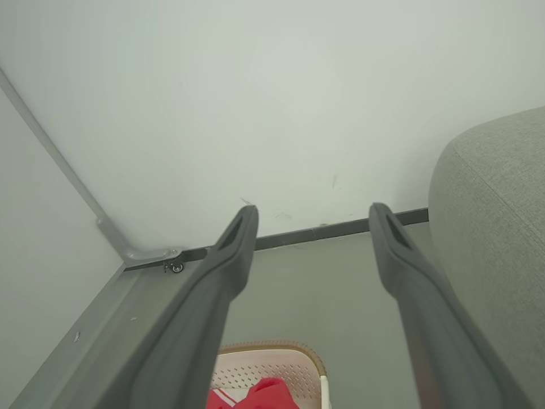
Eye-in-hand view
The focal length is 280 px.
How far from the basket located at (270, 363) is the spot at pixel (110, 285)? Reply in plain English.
roughly 690 mm

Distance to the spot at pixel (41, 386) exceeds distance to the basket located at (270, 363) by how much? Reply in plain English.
by 208 mm

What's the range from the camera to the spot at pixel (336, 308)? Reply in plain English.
Roughly 662 mm from the viewpoint.

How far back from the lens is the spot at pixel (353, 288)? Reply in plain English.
Maybe 692 mm.

